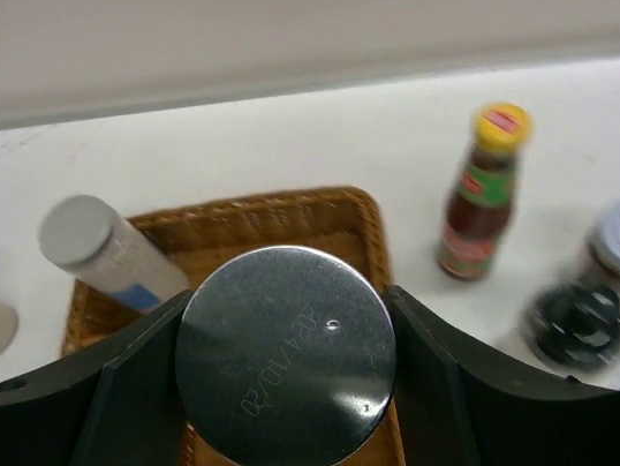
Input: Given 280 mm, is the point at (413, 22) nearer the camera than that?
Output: no
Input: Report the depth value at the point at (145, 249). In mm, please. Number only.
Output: 381
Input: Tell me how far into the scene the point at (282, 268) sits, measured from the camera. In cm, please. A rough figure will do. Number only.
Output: 12
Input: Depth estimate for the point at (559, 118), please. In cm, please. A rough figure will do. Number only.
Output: 50
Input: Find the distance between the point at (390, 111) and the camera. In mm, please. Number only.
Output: 542
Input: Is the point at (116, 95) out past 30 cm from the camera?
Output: yes
